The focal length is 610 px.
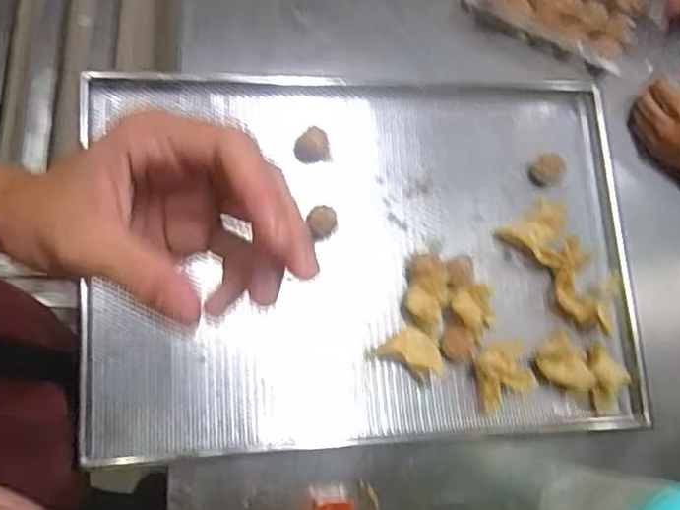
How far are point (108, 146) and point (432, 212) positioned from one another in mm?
518

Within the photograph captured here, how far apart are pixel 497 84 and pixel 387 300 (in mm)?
309

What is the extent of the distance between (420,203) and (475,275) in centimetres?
10.6

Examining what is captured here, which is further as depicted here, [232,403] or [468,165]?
[468,165]

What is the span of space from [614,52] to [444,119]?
229mm

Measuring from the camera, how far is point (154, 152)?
24.9 cm

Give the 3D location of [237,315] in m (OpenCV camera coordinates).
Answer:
(-0.116, 0.069, 0.687)

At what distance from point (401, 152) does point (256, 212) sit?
52.8cm

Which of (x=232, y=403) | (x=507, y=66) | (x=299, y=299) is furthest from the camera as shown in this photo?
(x=507, y=66)

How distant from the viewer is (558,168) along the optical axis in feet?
2.462

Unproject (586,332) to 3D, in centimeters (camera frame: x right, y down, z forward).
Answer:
(28.2, 8.9, 70.8)

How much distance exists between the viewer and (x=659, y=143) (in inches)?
31.82

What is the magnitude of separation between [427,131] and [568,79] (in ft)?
0.643

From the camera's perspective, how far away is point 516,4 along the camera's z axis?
76.1cm

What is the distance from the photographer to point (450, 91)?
76.5 centimetres

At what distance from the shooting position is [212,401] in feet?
2.059

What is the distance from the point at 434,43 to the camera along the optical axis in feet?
2.554

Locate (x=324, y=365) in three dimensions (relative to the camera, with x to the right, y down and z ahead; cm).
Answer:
(-1.8, 12.4, 68.3)

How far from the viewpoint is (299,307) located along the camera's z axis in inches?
27.58

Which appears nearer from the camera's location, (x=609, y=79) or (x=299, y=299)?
(x=299, y=299)

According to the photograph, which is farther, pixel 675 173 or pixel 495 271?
pixel 675 173

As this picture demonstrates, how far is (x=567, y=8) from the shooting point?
0.760 meters

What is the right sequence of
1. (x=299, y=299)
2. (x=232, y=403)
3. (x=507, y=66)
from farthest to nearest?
(x=507, y=66), (x=299, y=299), (x=232, y=403)
